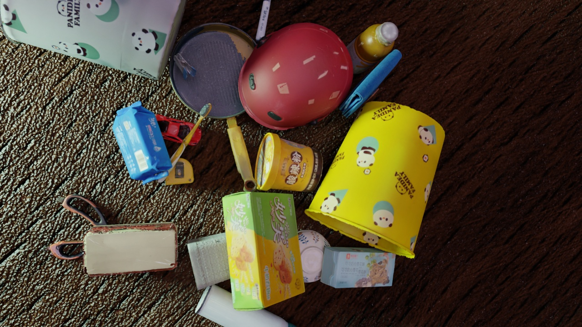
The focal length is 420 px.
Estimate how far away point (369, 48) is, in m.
0.82
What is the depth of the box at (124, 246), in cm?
80.2
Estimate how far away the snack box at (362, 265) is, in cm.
88.8
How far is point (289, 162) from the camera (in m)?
0.81
